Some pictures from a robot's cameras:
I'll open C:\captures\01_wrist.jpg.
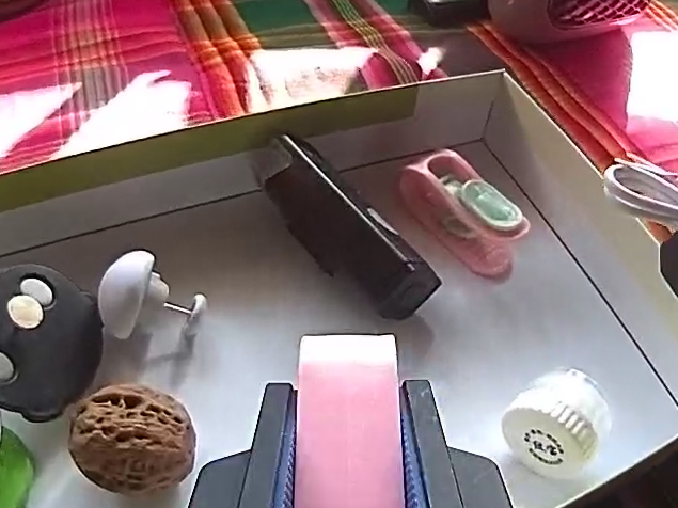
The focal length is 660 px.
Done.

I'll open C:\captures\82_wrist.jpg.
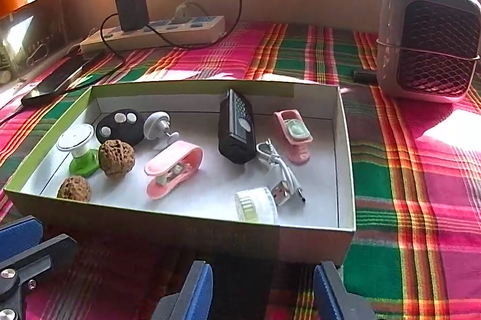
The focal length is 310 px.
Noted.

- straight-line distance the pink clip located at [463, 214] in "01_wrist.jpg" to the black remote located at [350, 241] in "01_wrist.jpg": 4.2 centimetres
